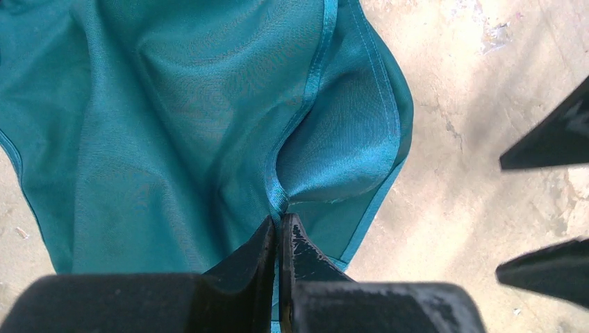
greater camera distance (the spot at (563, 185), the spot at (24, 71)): spot at (563, 185)
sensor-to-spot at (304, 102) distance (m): 0.201
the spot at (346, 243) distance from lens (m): 0.226
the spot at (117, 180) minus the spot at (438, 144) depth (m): -0.040
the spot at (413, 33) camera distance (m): 0.232
